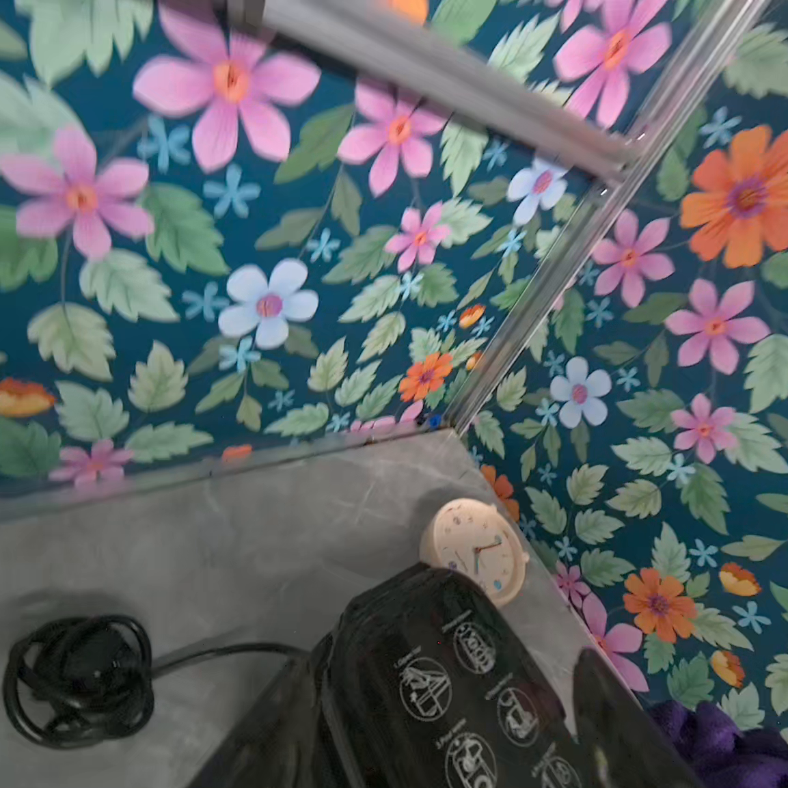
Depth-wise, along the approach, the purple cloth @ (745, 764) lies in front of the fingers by six centimetres.
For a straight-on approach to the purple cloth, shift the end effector fourteen centimetres right and fifteen centimetres down.
